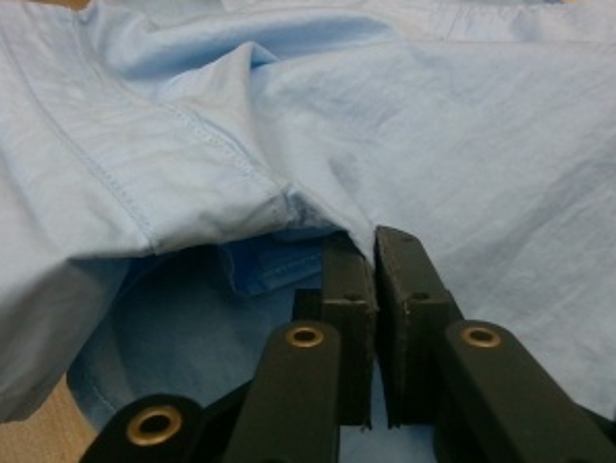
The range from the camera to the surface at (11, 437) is 13cm.
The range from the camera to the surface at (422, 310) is 7cm.
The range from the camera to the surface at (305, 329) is 7cm.
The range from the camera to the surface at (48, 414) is 12cm.
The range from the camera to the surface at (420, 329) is 7cm.
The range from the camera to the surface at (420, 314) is 7cm.
